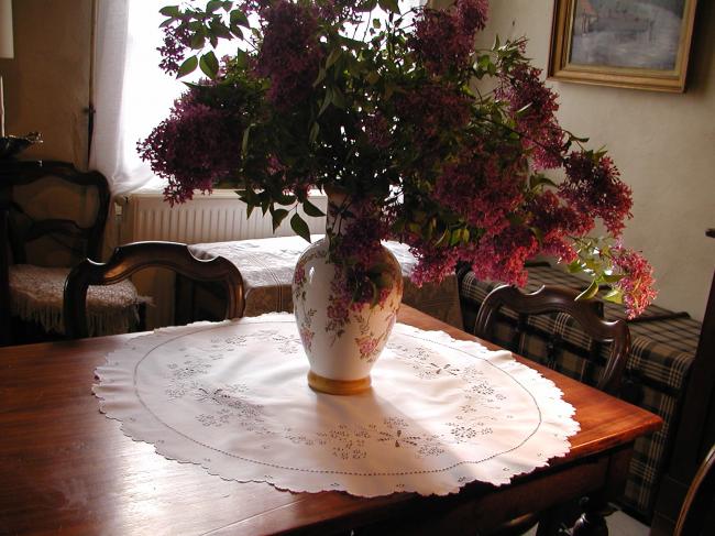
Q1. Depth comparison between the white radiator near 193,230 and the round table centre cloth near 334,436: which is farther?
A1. the white radiator

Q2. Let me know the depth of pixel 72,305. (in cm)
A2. 243.2 centimetres

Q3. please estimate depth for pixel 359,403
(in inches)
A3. 86.4 inches

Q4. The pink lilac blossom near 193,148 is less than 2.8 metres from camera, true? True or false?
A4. true

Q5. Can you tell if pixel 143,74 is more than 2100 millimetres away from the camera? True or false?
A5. true

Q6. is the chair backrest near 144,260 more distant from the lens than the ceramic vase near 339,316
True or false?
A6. true

